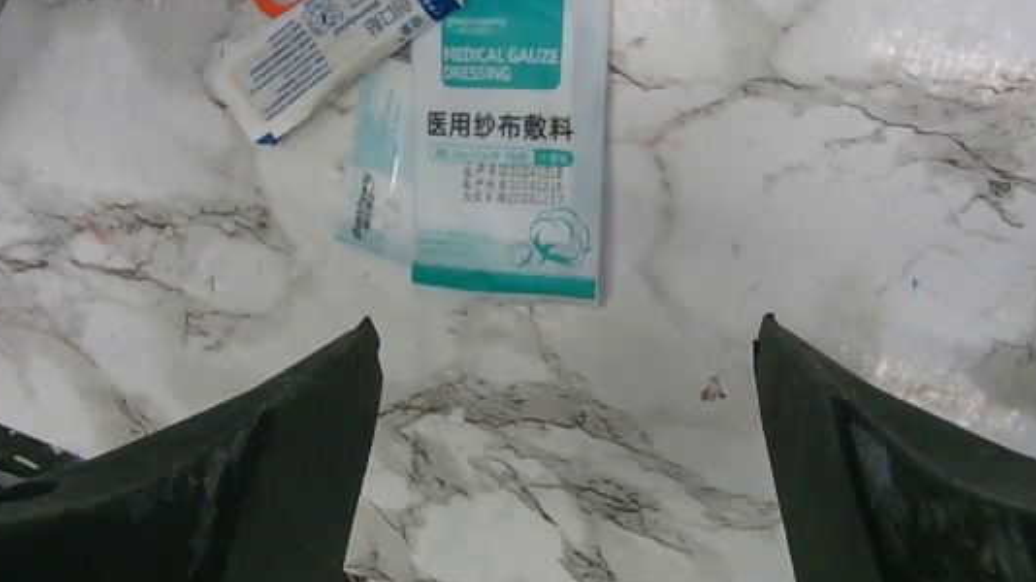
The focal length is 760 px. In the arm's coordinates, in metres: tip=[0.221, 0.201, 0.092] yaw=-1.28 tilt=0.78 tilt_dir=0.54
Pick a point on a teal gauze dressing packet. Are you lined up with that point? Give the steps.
Teal gauze dressing packet: pixel (511, 70)
Where the gripper would land if lowered straight down: (638, 282)
Offset right in the image ≈ -0.035 m
Offset up in the image ≈ 0.062 m
Image right, in the arm's axes = (cos(yaw), sin(yaw)) = (cos(-1.28), sin(-1.28)) = (0.287, -0.958)
Image up, in the arm's axes = (-sin(yaw), cos(yaw)) = (0.958, 0.287)
Move = offset right × image right + offset up × image up = -0.035 × (0.287, -0.958) + 0.062 × (0.958, 0.287) = (0.049, 0.051) m
Target = tip + move = (0.221, 0.201) + (0.049, 0.051) = (0.270, 0.252) m
Length of the move = √(0.049² + 0.051²) = 0.071 m
Lined up (within 0.02 m)? 0.071 ≥ 0.02, so no
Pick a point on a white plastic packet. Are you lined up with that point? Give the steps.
White plastic packet: pixel (379, 200)
Where the gripper would land if lowered straight down: (638, 282)
Offset right in the image ≈ -0.081 m
Offset up in the image ≈ 0.024 m
Image right, in the arm's axes = (cos(yaw), sin(yaw)) = (cos(-1.28), sin(-1.28)) = (0.287, -0.958)
Image up, in the arm's axes = (-sin(yaw), cos(yaw)) = (0.958, 0.287)
Move = offset right × image right + offset up × image up = -0.081 × (0.287, -0.958) + 0.024 × (0.958, 0.287) = (0.000, 0.084) m
Target = tip + move = (0.221, 0.201) + (0.000, 0.084) = (0.221, 0.285) m
Length of the move = √(0.000² + 0.084²) = 0.084 m
Lined up (within 0.02 m)? 0.084 ≥ 0.02, so no
